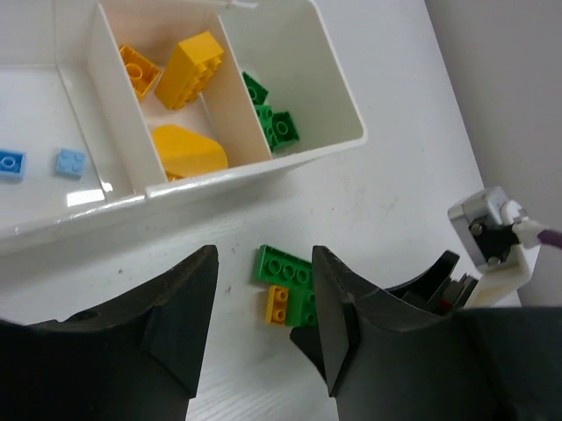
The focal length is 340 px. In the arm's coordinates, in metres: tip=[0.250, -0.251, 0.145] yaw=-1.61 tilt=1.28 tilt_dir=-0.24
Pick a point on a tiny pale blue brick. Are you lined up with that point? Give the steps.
Tiny pale blue brick: pixel (71, 162)
Spot straight below the gripper: (170, 287)
Error right in the picture ≈ -0.081 m
Error up in the picture ≈ 0.076 m
Picture right, in the arm's axes = (cos(yaw), sin(yaw)) = (cos(-1.61), sin(-1.61)) = (-0.039, -0.999)
Picture up, in the arm's axes = (-sin(yaw), cos(yaw)) = (0.999, -0.039)
Move = error right × picture right + error up × picture up = -0.081 × (-0.039, -0.999) + 0.076 × (0.999, -0.039) = (0.079, 0.078) m
New position = tip + move = (0.250, -0.251) + (0.079, 0.078) = (0.329, -0.173) m
Distance to move = √(0.079² + 0.078²) = 0.111 m
Lined up (within 0.02 m)? 0.111 ≥ 0.02, so no
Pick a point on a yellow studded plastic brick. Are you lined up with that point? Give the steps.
Yellow studded plastic brick: pixel (194, 61)
Spot straight below the gripper: (170, 287)
Error right in the picture ≈ -0.021 m (as if seen from straight overhead; perspective puts the point's pixel right of the landing spot)
Error up in the picture ≈ 0.150 m
Picture right, in the arm's axes = (cos(yaw), sin(yaw)) = (cos(-1.61), sin(-1.61)) = (-0.039, -0.999)
Picture up, in the arm's axes = (-sin(yaw), cos(yaw)) = (0.999, -0.039)
Move = error right × picture right + error up × picture up = -0.021 × (-0.039, -0.999) + 0.150 × (0.999, -0.039) = (0.151, 0.015) m
New position = tip + move = (0.250, -0.251) + (0.151, 0.015) = (0.401, -0.236) m
Distance to move = √(0.151² + 0.015²) = 0.152 m
Lined up (within 0.02 m)? 0.152 ≥ 0.02, so no
